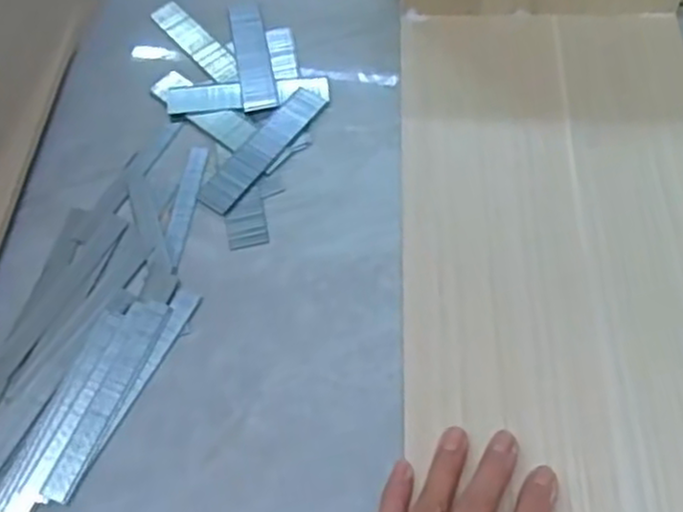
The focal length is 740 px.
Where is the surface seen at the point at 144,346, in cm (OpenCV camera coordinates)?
(-11.1, 5.1, 42.1)

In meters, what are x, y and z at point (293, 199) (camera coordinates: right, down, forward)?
(-0.030, -0.035, 0.467)

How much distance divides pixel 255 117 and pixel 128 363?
185 millimetres

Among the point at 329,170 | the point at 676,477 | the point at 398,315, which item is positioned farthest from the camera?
the point at 329,170

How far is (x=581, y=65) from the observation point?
49.9 centimetres

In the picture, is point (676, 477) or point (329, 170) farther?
point (329, 170)

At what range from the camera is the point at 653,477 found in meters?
0.363

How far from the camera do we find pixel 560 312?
41.0cm

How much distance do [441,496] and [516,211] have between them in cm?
18.3

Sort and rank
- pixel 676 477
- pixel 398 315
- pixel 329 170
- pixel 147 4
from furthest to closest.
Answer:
pixel 147 4
pixel 329 170
pixel 398 315
pixel 676 477

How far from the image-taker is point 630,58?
19.74 inches

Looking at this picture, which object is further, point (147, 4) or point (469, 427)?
point (147, 4)

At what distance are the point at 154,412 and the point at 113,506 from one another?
0.168 ft

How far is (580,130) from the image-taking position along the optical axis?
0.471m

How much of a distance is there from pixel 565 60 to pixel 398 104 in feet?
0.394

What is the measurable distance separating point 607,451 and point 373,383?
127mm

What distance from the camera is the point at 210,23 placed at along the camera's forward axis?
550mm

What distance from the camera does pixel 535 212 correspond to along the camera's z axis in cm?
44.4

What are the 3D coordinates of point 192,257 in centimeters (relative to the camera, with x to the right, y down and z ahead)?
(-9.0, 0.1, 45.1)

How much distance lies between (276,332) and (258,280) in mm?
35

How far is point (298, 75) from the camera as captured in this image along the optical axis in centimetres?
52.4

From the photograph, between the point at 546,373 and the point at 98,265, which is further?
the point at 98,265

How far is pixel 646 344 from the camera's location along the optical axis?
1.298ft
